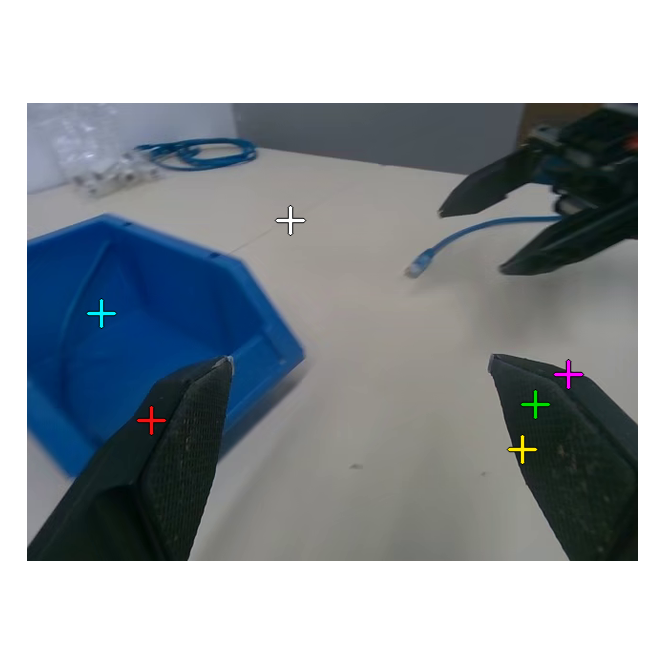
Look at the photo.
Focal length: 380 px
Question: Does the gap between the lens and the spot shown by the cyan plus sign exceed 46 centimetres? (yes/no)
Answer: No

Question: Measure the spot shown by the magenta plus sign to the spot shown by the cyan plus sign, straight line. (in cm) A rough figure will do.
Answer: About 30 centimetres

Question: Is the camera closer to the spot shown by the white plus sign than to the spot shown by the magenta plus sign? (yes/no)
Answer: No

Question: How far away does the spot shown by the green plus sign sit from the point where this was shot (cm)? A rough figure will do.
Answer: About 8 centimetres

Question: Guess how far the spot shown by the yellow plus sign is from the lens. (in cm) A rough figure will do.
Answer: About 9 centimetres

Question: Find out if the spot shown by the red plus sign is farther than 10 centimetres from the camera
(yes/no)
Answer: No

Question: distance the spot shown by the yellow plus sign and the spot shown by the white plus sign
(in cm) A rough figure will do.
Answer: About 40 centimetres

